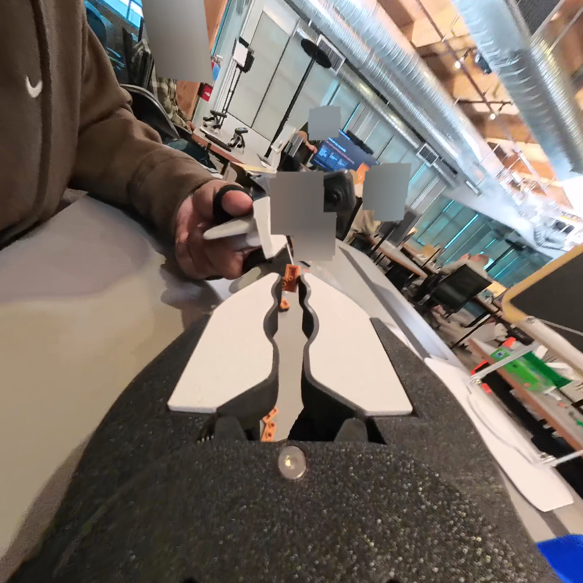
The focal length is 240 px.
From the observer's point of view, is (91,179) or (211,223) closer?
(211,223)

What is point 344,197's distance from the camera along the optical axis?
0.258 metres

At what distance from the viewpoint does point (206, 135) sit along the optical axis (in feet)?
5.522

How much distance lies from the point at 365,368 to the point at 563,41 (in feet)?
15.318

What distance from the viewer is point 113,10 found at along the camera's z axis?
372.4cm

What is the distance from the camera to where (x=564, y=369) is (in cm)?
149.9

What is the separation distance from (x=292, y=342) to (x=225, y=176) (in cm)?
175.6

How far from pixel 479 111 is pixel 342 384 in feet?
20.439

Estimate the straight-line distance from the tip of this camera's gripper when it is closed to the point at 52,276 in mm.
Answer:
187

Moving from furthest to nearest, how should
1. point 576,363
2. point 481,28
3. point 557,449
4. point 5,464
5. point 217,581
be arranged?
point 481,28 → point 557,449 → point 576,363 → point 5,464 → point 217,581

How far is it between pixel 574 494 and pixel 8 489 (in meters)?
0.666

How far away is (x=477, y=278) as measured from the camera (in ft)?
11.331

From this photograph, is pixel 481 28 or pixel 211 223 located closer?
pixel 211 223

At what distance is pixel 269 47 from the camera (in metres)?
4.908

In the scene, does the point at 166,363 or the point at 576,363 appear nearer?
the point at 166,363

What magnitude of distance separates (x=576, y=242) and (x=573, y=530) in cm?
719.8

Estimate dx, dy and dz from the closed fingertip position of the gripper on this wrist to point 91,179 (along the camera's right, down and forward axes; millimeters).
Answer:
(-231, -121, 138)

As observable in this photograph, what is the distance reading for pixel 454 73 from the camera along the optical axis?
153.27 inches

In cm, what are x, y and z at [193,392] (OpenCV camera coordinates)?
(-2.7, 2.8, 6.7)

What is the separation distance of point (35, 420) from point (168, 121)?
47.7 cm

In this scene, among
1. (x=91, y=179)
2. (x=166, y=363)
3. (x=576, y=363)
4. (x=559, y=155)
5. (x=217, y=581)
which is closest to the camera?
(x=217, y=581)

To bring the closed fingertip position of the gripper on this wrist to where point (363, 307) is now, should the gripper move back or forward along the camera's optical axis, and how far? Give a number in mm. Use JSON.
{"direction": "forward", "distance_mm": 362}

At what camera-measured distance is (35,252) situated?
19.5cm

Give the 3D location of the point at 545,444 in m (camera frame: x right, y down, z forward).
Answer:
(1.333, 0.802, 1.285)

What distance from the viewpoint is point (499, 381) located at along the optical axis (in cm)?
147.0

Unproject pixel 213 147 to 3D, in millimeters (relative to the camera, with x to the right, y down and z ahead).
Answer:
(-498, -922, 1569)

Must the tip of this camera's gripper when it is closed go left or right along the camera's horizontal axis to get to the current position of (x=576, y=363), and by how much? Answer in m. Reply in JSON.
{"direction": "right", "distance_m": 0.433}
